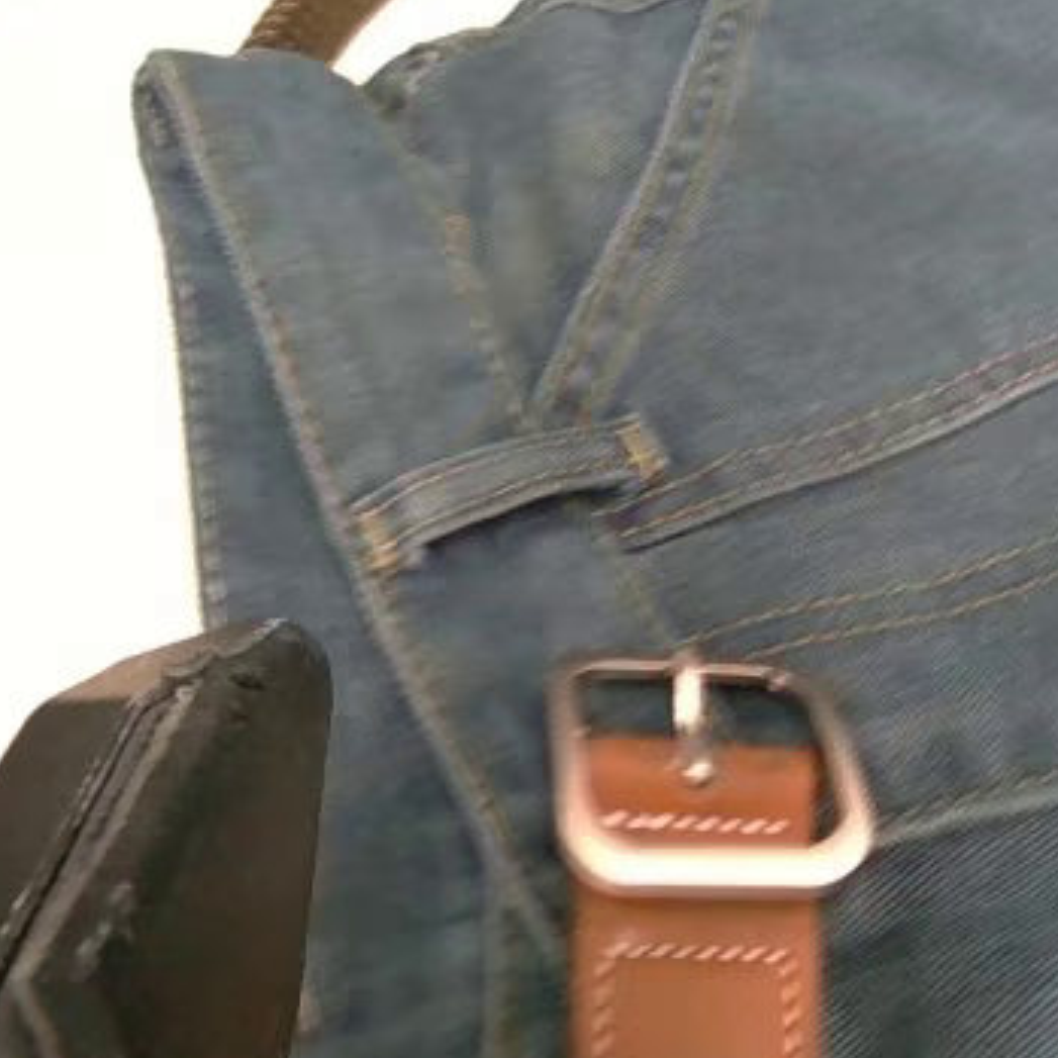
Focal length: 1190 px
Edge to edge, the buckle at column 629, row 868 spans 4 centimetres.
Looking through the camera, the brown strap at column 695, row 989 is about 15 centimetres away.
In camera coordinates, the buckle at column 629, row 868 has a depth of 15 centimetres.
